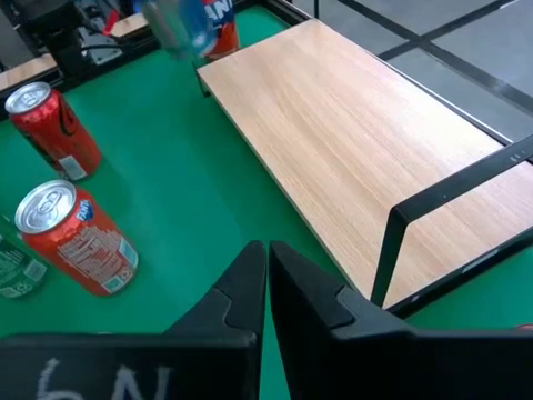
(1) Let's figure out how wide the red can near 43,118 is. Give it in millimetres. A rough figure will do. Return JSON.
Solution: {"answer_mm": 59}
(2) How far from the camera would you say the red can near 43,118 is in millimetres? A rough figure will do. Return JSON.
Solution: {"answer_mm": 407}
